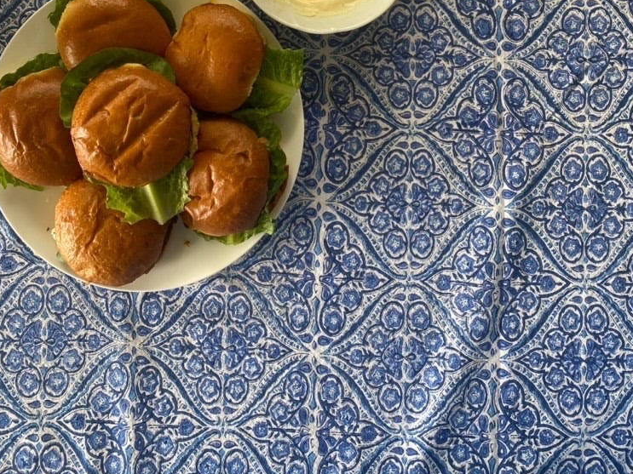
Along the viewing direction, how far away is the sesame-free burger bun at (227, 179)? In centimeters, please. Roughly is fine. Reply in plain English.
The image puts the sesame-free burger bun at (227, 179) at a depth of 108cm.
distance from camera to the white ceramic plate at (181, 240)? In centimeters, please. Roughly is fine. Reply in plain English.
The white ceramic plate at (181, 240) sits 115cm from the camera.
Range to the point at (250, 113)? In centimeters, please. Roughly is fine. Reply in plain English.
From the lens, the point at (250, 113) is about 114cm away.
Tell me the distance from the viewpoint to the point at (631, 170). In centimeters, please. Roughly is fine. Reply in plain English.
Measured from the camera, the point at (631, 170) is 123cm away.
